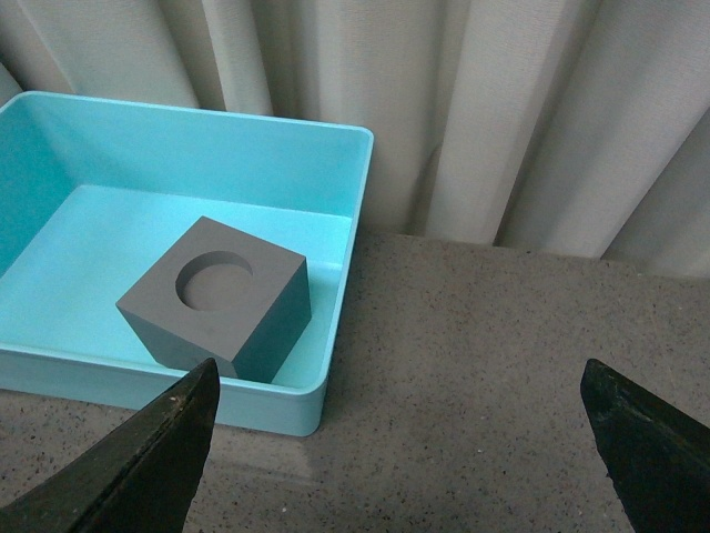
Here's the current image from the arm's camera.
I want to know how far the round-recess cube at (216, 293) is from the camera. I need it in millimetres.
Around 296 mm
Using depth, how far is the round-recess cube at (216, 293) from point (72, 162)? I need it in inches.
Around 10.3 in
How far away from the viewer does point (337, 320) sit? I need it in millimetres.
Around 250 mm
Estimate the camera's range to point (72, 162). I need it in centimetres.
Around 43.3 cm
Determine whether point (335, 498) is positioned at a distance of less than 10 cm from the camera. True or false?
False
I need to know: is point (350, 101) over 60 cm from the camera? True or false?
False
